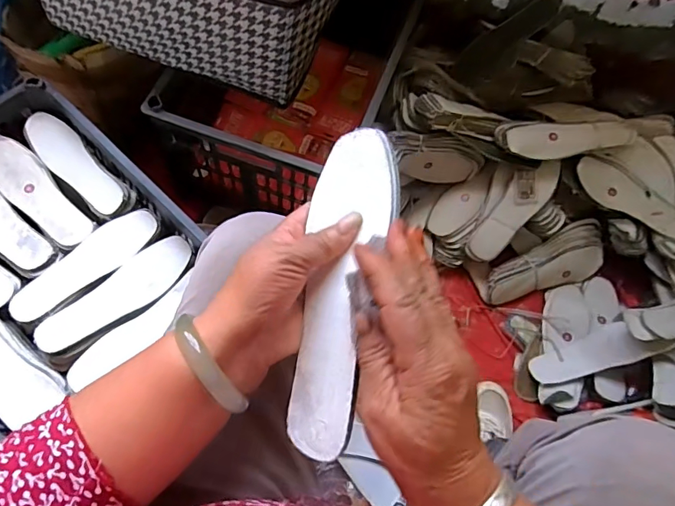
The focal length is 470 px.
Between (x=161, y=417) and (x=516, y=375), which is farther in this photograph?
(x=516, y=375)

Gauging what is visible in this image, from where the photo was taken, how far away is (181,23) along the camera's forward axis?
627 mm

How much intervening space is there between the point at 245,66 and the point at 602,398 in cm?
79.2

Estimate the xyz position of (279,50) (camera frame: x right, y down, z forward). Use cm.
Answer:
(-8.0, -27.7, 63.2)

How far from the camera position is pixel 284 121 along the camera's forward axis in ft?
3.12

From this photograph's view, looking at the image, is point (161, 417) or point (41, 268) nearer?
point (161, 417)

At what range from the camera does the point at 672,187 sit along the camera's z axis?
90.8 cm

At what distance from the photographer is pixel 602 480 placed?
37.8cm

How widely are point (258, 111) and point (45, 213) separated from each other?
1.494 feet

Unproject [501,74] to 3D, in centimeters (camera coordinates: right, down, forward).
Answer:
(33.5, -36.8, 99.7)

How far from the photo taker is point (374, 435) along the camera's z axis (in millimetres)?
249

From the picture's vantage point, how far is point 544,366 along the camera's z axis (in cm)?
84.8

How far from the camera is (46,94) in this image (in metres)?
0.68

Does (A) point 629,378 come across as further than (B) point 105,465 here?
Yes

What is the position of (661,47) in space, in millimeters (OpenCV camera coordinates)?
(691, -442, 1072)

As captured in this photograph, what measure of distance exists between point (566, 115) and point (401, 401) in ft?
2.92

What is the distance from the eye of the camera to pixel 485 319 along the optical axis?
2.962ft

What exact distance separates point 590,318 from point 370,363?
768mm

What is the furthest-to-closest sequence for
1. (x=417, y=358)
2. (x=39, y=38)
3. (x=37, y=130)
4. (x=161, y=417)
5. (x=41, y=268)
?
(x=39, y=38) → (x=37, y=130) → (x=41, y=268) → (x=161, y=417) → (x=417, y=358)

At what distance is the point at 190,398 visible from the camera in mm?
279

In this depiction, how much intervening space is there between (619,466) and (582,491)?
0.03 meters

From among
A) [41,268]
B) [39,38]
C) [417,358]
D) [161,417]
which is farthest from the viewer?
[39,38]

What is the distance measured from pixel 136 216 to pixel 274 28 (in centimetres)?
33.1
